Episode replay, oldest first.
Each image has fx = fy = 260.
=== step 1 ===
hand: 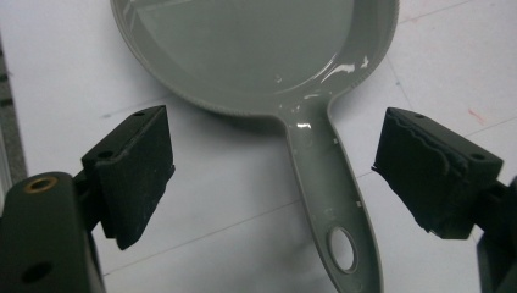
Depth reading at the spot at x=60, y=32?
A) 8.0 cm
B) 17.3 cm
B
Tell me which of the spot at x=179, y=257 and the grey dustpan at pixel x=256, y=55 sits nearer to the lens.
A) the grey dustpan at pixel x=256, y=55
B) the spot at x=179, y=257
B
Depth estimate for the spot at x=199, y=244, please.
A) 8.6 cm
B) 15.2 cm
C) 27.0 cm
B
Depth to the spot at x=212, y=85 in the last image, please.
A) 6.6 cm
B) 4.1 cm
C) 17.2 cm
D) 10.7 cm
C
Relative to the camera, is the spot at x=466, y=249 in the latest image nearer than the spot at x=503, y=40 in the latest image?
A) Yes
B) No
A
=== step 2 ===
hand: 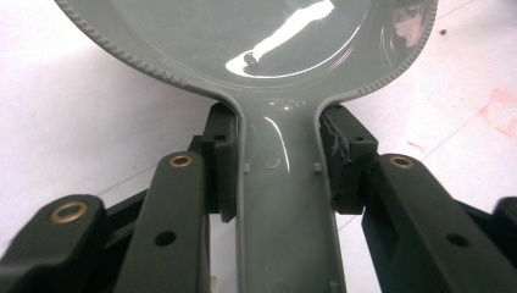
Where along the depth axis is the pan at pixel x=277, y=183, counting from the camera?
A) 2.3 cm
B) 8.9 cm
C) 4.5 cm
B
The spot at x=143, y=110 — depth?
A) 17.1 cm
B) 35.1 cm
A
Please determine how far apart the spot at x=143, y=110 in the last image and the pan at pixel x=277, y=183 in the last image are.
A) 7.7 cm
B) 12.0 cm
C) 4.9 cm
B
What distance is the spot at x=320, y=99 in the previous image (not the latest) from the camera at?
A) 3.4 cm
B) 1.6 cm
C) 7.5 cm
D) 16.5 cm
D
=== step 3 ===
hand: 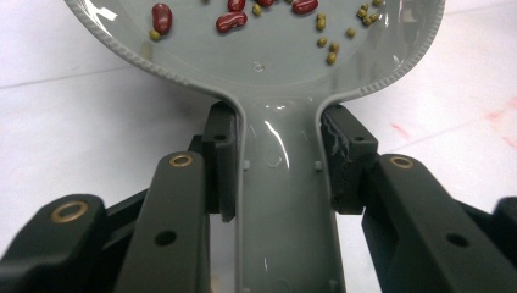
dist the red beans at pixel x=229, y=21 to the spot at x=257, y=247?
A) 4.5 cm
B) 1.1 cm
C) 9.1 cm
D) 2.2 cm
C
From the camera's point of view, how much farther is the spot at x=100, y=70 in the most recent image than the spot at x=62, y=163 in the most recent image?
2.2 cm
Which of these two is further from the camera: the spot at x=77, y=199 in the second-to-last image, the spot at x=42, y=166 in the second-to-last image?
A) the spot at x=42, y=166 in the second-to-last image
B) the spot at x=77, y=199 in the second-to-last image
A
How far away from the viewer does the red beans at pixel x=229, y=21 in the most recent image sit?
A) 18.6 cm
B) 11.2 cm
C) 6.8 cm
B
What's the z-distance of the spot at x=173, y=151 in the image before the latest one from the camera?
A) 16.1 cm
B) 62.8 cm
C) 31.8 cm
A
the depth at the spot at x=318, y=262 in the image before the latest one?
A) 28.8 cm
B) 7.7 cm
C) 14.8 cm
B
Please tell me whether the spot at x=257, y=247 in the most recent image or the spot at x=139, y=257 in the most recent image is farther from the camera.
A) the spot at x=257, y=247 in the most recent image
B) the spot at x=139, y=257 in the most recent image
A
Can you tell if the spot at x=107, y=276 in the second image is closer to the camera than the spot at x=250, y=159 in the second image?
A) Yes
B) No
A
